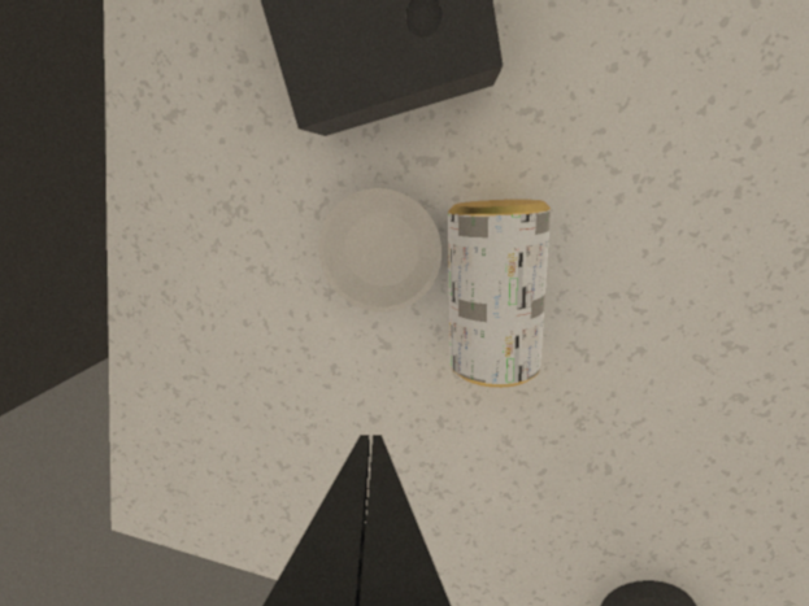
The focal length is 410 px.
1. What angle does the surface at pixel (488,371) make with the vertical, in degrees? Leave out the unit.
78
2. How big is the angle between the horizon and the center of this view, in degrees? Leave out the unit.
71
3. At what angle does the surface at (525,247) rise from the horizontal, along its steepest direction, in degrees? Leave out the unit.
25
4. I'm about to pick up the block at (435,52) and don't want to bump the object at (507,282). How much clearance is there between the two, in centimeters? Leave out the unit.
6.8
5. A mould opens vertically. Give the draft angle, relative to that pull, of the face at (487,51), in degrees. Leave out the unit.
90
